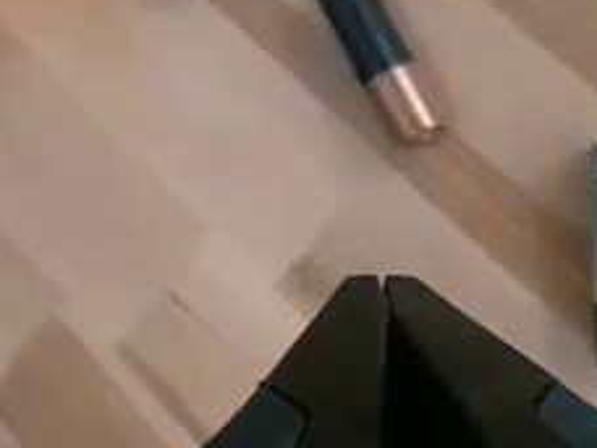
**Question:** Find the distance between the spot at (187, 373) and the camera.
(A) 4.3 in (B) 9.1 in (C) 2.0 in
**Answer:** (B) 9.1 in

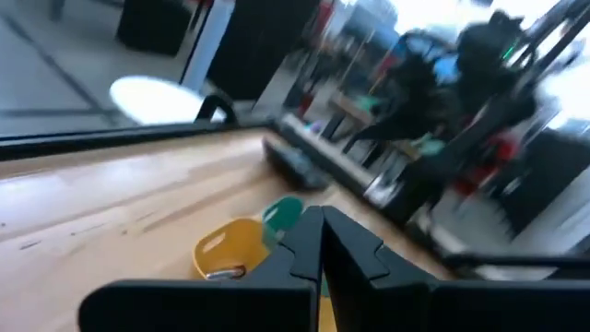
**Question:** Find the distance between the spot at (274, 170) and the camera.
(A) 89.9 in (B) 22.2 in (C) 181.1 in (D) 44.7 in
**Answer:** (B) 22.2 in

